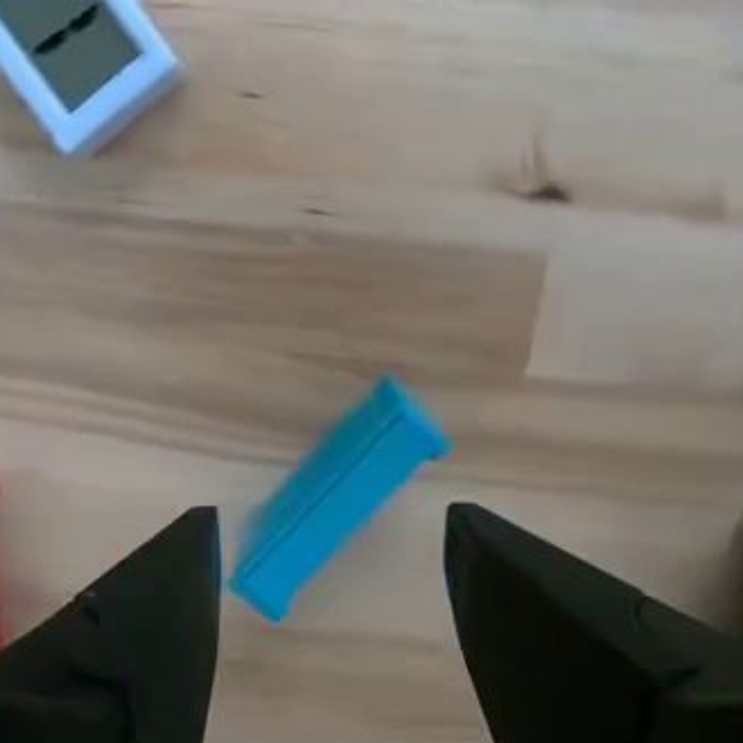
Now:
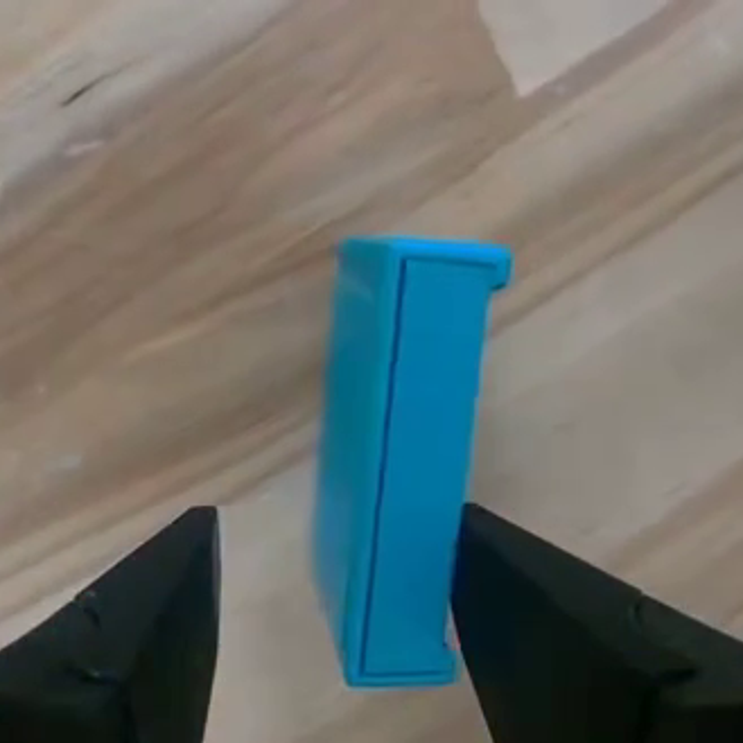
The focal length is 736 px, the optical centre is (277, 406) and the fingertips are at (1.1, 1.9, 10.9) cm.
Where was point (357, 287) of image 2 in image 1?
[373, 405]
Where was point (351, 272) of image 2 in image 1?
[376, 396]
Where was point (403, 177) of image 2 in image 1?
[436, 368]
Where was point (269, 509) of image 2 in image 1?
[254, 477]
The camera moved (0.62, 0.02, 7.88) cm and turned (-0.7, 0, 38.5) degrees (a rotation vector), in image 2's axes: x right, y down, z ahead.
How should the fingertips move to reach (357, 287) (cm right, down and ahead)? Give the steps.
Same point in image 1: (373, 405)
Lens distortion: small
Without the rotation = (373, 405) rotated by (0.7, 0, -38.5) degrees = (349, 337)
Disparity in y = 337 - 287 = 50 px
Pixels from centre = 337 - 406 = -69 px
Depth = (focal length * move down - pixels from centre * move ahead) / disparity = (736 * 0.02 - (-69) * 7.88) / 50 = (14.72 - (-543.72)) / 50 = 558.44 / 50 = 11.2 cm
Right of the camera = (x - centre x) * depth / focal length = (357 - 277) * 11.2 / 736 = 1.2 cm
Down from the camera = (y - centre y) * depth / focal length = (287 - 406) * 11.2 / 736 = -1.8 cm
Offset = (right, down, depth) - fingertips = (1.2, -1.8, 11.2) - (1.1, 1.9, 10.9) = (0.1, -3.7, 0.3) cm
Between the fingers? no
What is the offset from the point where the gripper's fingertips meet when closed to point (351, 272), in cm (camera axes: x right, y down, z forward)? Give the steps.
Same point in image 1: (376, 396)
Lens distortion: small
Without the rotation = (376, 396) rotated by (0.7, 0, -38.5) degrees = (345, 328)
Disparity in y = 328 - 272 = 56 px
Pixels from centre = 328 - 406 = -78 px
Depth = (focal length * move down - pixels from centre * move ahead) / disparity = (736 * 0.02 - (-78) * 7.88) / 56 = (14.72 - (-614.64)) / 56 = 629.36 / 56 = 11.2 cm
Right of the camera = (x - centre x) * depth / focal length = (351 - 277) * 11.2 / 736 = 1.1 cm
Down from the camera = (y - centre y) * depth / focal length = (272 - 406) * 11.2 / 736 = -2.0 cm
Offset = (right, down, depth) - fingertips = (1.1, -2.0, 11.2) - (1.1, 1.9, 10.9) = (0.0, -3.9, 0.3) cm
Between the fingers? no
